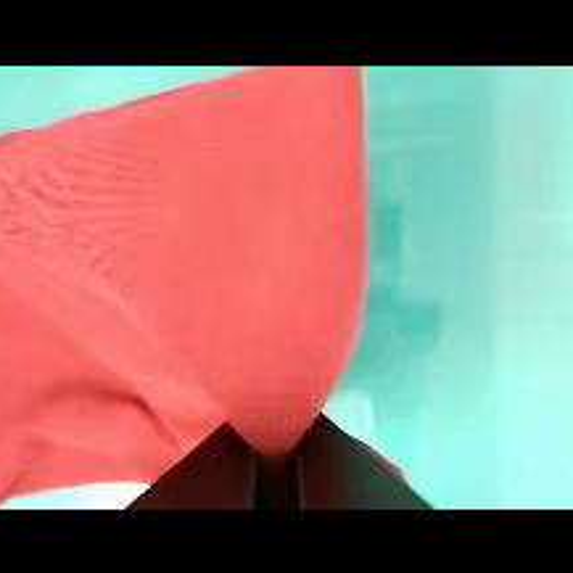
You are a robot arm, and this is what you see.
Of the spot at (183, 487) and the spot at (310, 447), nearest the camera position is the spot at (183, 487).
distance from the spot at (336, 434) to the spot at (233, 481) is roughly 1.2 in
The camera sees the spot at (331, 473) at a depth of 4.7 in.
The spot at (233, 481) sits 4.5 in from the camera.
